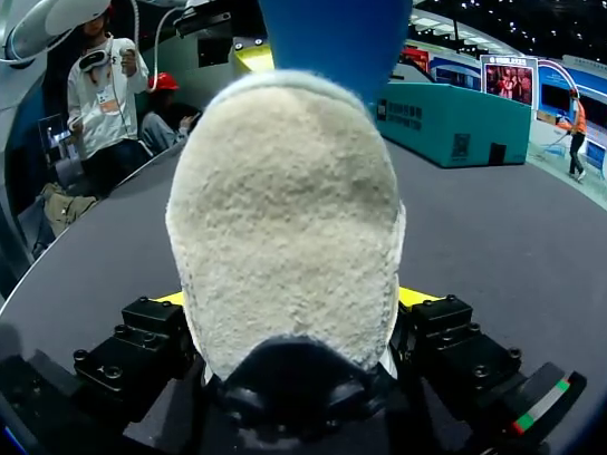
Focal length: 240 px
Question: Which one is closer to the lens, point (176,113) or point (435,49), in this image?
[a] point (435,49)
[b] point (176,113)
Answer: b

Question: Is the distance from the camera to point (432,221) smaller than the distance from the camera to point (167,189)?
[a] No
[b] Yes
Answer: b

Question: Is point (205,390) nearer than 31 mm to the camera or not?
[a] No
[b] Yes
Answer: a

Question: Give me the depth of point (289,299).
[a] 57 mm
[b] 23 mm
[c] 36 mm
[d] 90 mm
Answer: a

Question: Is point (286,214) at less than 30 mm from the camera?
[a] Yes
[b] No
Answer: b

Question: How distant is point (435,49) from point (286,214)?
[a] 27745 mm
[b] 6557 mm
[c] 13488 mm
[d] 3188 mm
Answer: b

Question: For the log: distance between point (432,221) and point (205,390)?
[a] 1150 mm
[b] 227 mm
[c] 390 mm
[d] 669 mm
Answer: b

